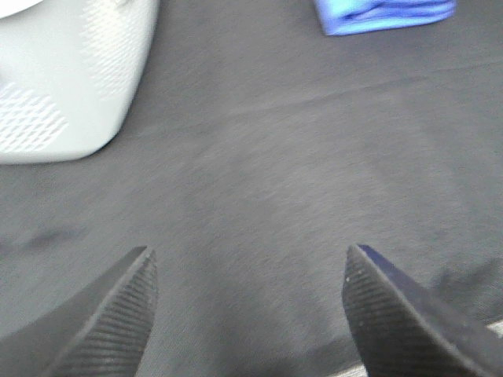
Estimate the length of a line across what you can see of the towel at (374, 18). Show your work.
True size ≈ 17.4 cm
Opposite edges: (318, 18), (447, 18)
Size in the image = 447 - 318 = 129 px
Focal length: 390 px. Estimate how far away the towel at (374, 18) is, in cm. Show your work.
Distance = focal length · true size / size in the image = 390 · 17.4 / 129 = 52.6 cm
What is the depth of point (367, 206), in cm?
39.5
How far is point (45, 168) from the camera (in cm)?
41.4
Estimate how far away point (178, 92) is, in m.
0.472
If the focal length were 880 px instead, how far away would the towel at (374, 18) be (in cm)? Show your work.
Distance = focal length · true size / size in the image = 880 · 17.4 / 129 = 118.7 cm
